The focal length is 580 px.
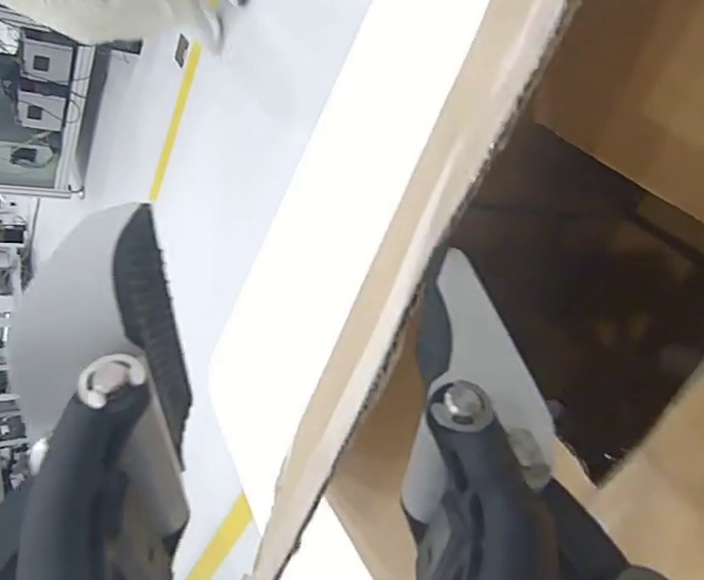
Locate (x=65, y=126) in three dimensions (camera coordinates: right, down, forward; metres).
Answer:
(-1.702, -0.978, 3.235)

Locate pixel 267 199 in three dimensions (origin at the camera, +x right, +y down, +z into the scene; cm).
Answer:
(-26.4, -28.4, 180.1)

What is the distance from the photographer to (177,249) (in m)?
2.358

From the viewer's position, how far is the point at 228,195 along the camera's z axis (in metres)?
2.010

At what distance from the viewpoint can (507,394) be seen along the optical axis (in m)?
0.099

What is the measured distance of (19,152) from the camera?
10.802ft

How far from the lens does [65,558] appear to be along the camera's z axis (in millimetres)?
66

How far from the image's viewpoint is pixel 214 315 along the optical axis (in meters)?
2.092

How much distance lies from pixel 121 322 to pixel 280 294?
0.528 meters

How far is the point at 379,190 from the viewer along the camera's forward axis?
0.497 meters

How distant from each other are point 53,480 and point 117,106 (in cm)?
335.1

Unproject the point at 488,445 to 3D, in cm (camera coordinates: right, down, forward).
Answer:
(2.0, 2.3, 8.7)

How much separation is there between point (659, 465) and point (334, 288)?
0.401 m

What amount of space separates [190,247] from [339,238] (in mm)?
1835

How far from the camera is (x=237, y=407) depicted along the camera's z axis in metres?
0.703

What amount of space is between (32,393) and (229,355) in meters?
0.634

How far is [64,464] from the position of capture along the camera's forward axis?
0.074 meters
